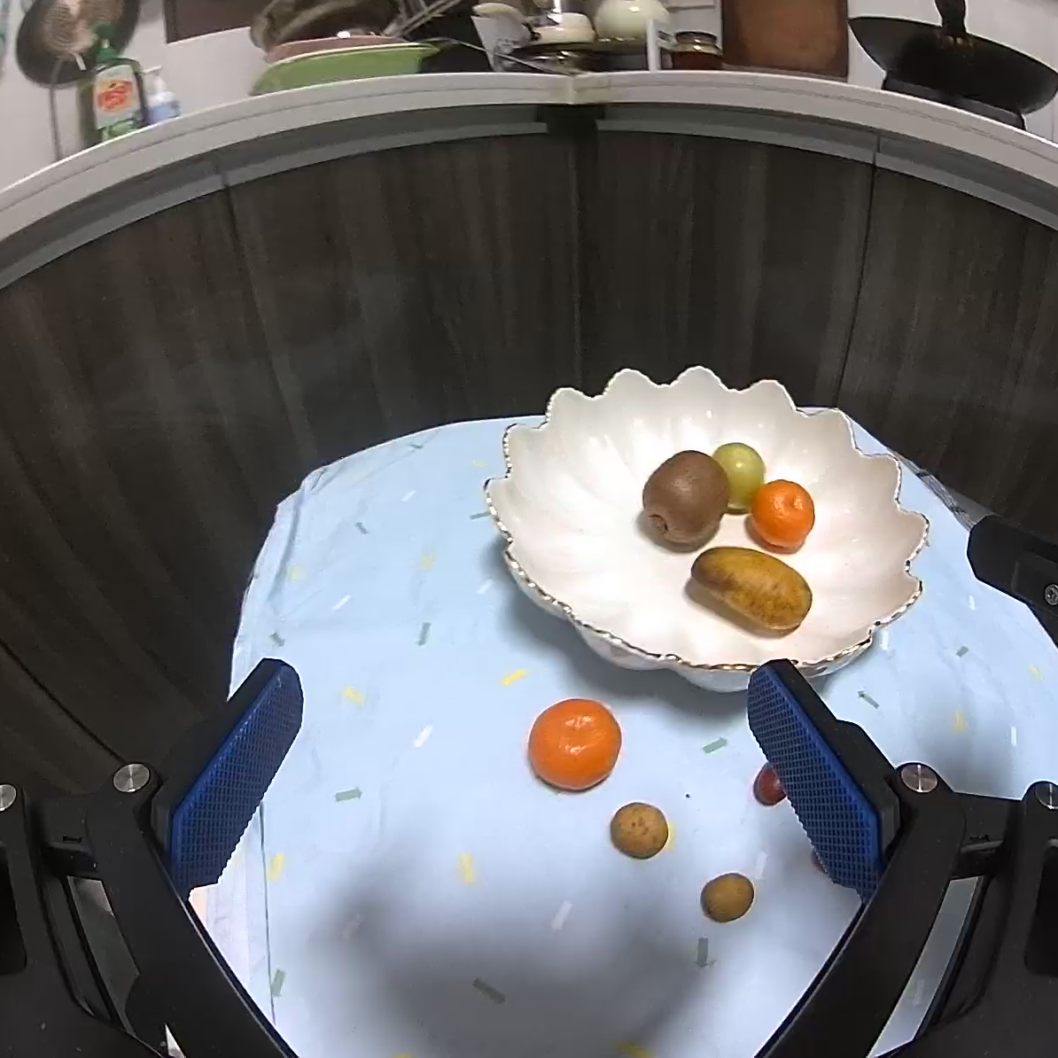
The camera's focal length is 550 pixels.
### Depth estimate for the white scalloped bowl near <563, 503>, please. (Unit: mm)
About 389 millimetres

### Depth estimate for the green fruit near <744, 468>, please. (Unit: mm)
About 368 millimetres

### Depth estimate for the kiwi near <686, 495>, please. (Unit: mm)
About 339 millimetres

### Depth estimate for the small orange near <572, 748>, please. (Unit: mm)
About 236 millimetres

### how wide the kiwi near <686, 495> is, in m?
About 0.062 metres

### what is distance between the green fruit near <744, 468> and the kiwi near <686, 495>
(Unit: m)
About 0.065 metres

